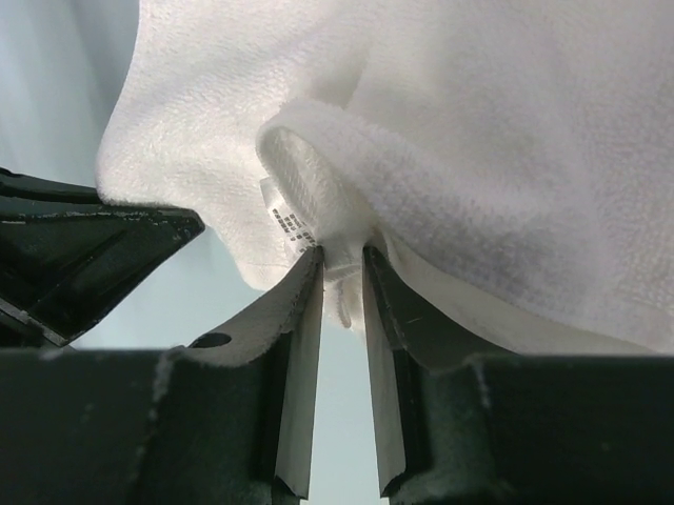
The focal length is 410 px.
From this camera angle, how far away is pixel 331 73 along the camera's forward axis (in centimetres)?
15.3

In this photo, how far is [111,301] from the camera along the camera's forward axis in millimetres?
198

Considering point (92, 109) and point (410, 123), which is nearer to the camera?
point (410, 123)

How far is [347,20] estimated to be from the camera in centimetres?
14.7

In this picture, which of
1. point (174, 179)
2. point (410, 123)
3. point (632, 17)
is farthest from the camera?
point (174, 179)

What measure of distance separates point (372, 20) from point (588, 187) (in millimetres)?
91

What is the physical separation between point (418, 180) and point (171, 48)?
14.3 cm

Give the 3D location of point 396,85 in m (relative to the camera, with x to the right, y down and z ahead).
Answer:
(0.017, -0.055, 0.143)

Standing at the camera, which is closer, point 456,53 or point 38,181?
point 456,53

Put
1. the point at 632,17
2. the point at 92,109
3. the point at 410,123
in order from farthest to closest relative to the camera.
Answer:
the point at 92,109
the point at 410,123
the point at 632,17

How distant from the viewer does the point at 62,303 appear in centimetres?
18.8

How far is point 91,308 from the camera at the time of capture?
0.639 feet

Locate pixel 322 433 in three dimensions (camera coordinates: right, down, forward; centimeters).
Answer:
(-1.3, 10.4, 21.9)

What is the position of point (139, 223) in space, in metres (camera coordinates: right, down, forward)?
(-0.101, -0.009, 0.196)

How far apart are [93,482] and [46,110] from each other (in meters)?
0.371

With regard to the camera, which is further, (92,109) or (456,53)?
(92,109)

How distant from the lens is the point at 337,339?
19.9cm

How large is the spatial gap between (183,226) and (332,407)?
0.121 metres

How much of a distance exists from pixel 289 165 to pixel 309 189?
1.2 centimetres

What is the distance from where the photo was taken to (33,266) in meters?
0.176

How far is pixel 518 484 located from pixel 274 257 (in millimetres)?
163

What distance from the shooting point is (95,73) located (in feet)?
0.846

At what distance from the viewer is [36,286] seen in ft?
0.590
